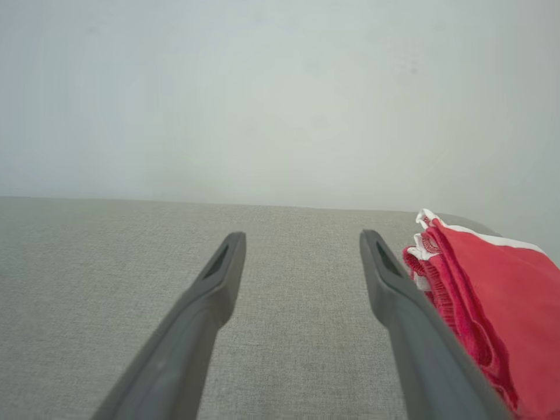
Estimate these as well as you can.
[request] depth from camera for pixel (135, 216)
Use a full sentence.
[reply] Pixel (135, 216) sits 16 inches from the camera.
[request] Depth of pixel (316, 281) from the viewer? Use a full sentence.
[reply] In this image, the depth of pixel (316, 281) is roughly 11 inches.
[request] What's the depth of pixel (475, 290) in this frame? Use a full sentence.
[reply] From the viewpoint of this photo, pixel (475, 290) is 7 inches away.
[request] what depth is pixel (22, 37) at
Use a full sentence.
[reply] The scene depth at pixel (22, 37) is 22 inches.
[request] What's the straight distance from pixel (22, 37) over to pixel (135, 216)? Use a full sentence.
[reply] As the crow flies, pixel (22, 37) to pixel (135, 216) is 17 inches.
